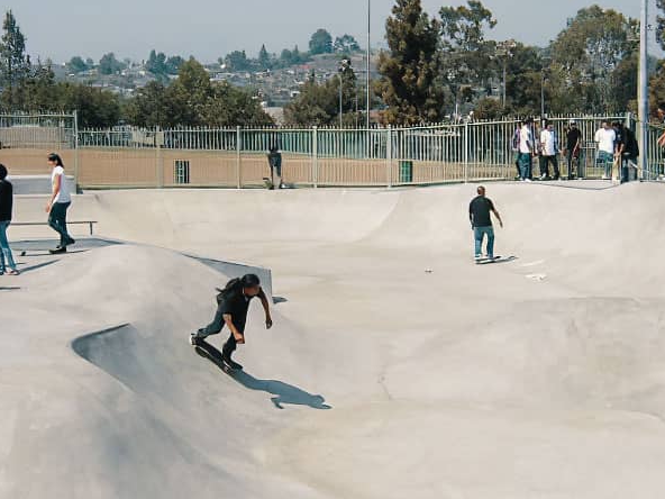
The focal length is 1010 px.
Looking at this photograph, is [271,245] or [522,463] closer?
[522,463]

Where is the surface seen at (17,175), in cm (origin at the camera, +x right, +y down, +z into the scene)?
(-1021, -240, 3307)

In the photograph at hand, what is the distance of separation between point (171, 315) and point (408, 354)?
10.8 ft

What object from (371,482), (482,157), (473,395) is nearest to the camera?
(371,482)

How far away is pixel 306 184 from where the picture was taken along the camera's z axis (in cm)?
3217

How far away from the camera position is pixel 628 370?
12.0 meters

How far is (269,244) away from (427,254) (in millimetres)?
4853

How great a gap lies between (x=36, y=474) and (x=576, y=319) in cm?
772

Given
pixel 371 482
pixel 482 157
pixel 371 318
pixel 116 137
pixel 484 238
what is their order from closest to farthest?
pixel 371 482 → pixel 371 318 → pixel 484 238 → pixel 482 157 → pixel 116 137

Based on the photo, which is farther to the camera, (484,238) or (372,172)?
(372,172)

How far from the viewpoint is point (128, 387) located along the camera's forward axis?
9284 mm

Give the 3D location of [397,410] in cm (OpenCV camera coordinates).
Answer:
(71, 177, 1112)

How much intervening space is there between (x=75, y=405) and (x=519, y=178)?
65.4ft

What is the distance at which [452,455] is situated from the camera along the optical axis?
31.5 feet

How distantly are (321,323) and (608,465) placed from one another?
22.3 feet

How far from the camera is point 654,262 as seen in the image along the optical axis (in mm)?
18943

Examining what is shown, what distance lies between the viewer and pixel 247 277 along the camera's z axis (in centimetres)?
1039

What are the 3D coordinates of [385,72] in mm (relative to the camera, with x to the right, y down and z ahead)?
(2927, -9695, 54791)

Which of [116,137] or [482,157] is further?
[116,137]

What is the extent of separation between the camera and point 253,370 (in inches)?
459

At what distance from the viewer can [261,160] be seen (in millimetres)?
32901

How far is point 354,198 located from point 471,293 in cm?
1135

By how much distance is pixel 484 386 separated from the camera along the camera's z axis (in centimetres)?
1194
